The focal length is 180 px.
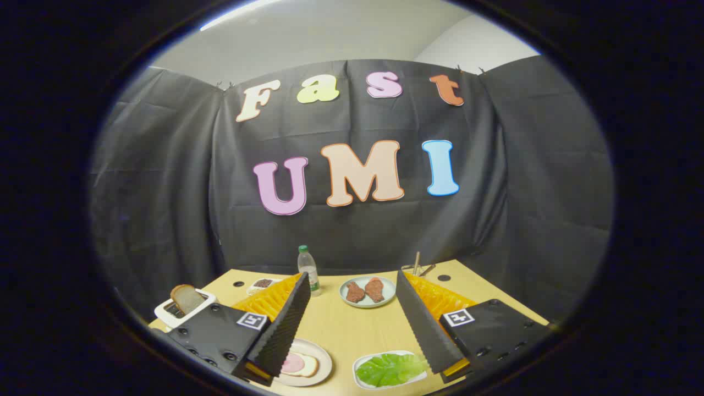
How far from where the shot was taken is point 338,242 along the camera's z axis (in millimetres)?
822

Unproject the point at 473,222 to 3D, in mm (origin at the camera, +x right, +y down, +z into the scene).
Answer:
(617, 104, 797)

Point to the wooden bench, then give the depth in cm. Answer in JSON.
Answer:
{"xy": [352, 328], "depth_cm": 39.8}

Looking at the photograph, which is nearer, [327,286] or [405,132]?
[327,286]

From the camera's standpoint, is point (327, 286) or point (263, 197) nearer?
point (327, 286)

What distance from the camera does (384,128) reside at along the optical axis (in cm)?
77.6

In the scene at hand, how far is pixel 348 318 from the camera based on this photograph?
17.58 inches

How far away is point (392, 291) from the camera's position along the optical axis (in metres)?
0.578

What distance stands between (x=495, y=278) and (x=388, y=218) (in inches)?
31.80

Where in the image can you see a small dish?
[263,285]

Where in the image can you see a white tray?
(359, 362)

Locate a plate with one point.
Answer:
(323, 363)

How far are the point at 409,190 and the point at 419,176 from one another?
0.292 feet

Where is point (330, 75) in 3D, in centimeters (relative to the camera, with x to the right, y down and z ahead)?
(-14.4, -84.0, 75.7)

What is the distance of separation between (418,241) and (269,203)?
2.473 feet

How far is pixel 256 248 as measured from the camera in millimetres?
825

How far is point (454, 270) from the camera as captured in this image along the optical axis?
695mm

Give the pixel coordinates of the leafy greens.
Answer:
(389, 369)

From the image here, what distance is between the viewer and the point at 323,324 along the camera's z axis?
41.6cm

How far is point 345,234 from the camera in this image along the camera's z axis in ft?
2.689

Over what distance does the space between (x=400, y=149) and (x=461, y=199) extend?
16.39 inches

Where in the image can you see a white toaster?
(184, 311)
